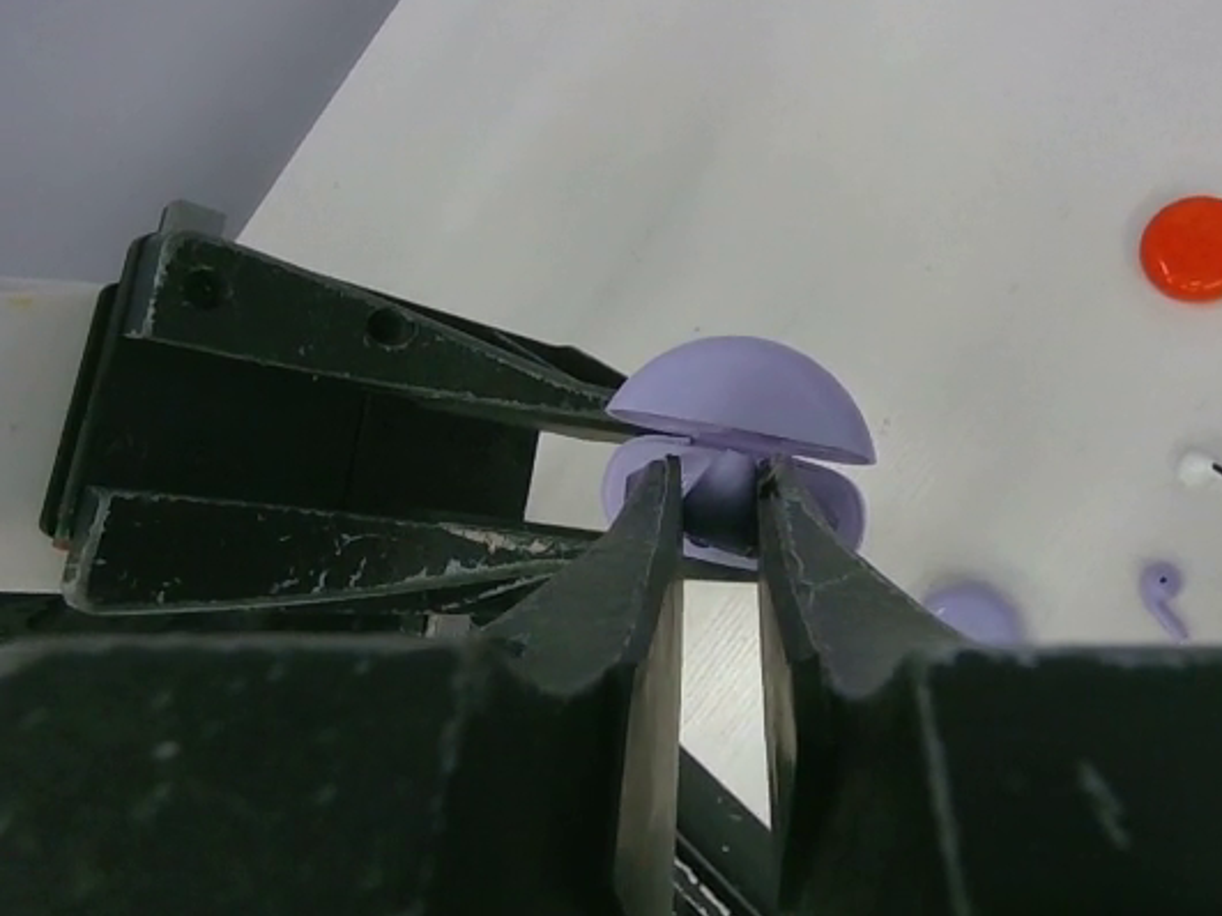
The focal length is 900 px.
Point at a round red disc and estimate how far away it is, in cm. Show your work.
Position in the image: (1200, 245)
Endpoints: (1200, 196), (1200, 300)
Size in pixels = 300 − 196 = 104 px
Actual size ≈ 4.8 cm
Distance from the camera = focal length × actual size ÷ size in pixels = 900 × 4.8 ÷ 104 = 41.5 cm
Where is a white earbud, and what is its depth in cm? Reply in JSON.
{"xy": [1200, 470], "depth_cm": 38.7}
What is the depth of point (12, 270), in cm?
59.1
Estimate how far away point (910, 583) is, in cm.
42.6
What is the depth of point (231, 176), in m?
0.671
